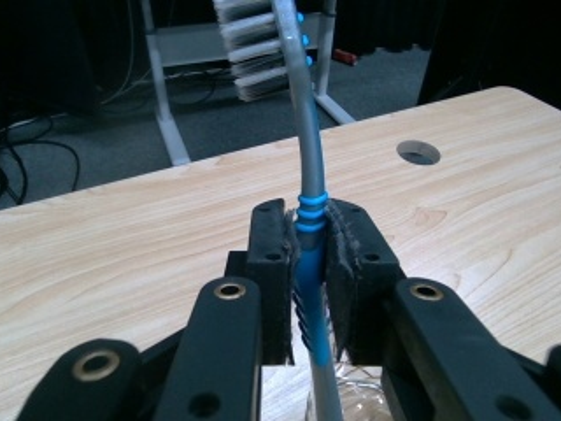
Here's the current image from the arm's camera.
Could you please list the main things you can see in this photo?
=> I can see a brush held in a black gripper, a table with a round hole in it, a clear object below the gripper, metal legs and some cables on the floor.
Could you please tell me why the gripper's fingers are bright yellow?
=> They're actually black, not yellow.
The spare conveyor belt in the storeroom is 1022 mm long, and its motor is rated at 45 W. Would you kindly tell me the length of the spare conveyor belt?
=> The spare conveyor belt is 1022 mm long.
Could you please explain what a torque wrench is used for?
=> A torque wrench is used to tighten a nut or bolt to a specific torque.
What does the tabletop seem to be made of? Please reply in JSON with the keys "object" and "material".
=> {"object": "tabletop", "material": "wood or wood-effect laminate"}
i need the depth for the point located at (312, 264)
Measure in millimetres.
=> 100 millimeters
